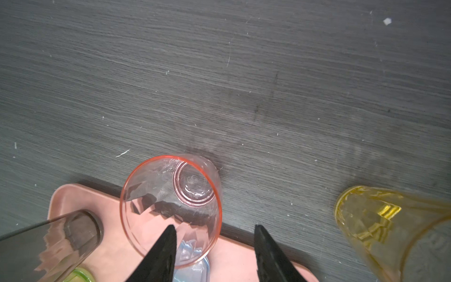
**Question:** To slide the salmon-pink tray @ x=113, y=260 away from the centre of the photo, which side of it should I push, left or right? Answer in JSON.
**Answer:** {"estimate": "right"}

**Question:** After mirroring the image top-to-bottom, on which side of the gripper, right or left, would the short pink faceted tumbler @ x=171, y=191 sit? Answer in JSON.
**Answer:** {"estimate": "left"}

